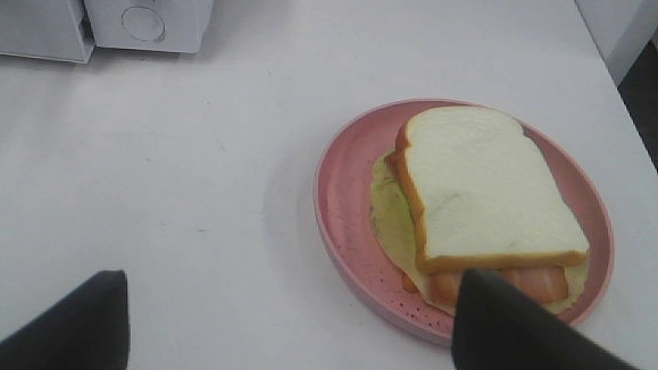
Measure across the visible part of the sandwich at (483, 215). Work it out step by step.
Real size ≈ 12.7 cm
Opposite edges: (395, 263), (553, 178)
Size in the image = sqrt((553 - 395)^2 + (263 - 178)^2) = 179 px
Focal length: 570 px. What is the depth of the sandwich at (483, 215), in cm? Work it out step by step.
Distance from the camera = focal length * real size / size in the image = 570 * 12.7 / 179 = 40.4 cm
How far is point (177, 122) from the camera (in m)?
0.483
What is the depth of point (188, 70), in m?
0.523
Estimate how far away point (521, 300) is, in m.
0.102
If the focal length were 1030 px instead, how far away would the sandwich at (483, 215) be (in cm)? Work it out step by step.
Distance from the camera = focal length * real size / size in the image = 1030 * 12.7 / 179 = 73.1 cm
